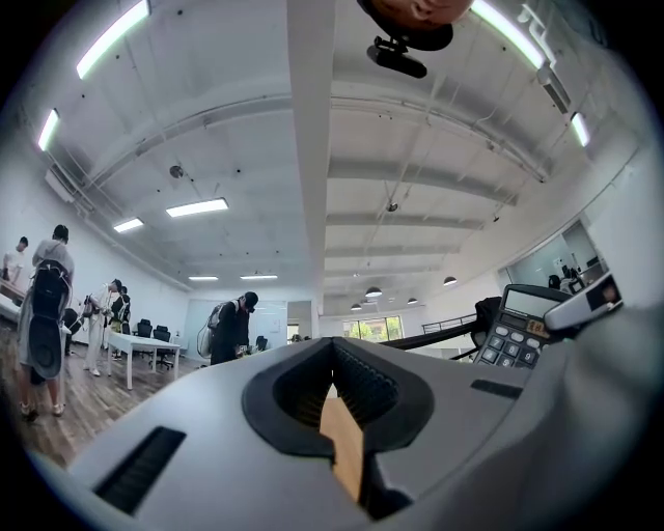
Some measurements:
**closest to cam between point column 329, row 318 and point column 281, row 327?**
Point column 281, row 327.

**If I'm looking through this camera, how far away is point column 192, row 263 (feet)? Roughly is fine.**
17 ft.

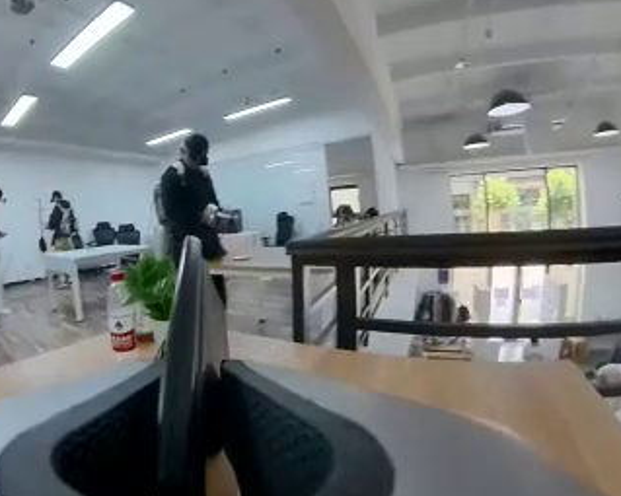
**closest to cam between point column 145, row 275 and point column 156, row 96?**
Point column 145, row 275.

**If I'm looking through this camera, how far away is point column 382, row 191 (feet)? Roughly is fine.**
19 ft.

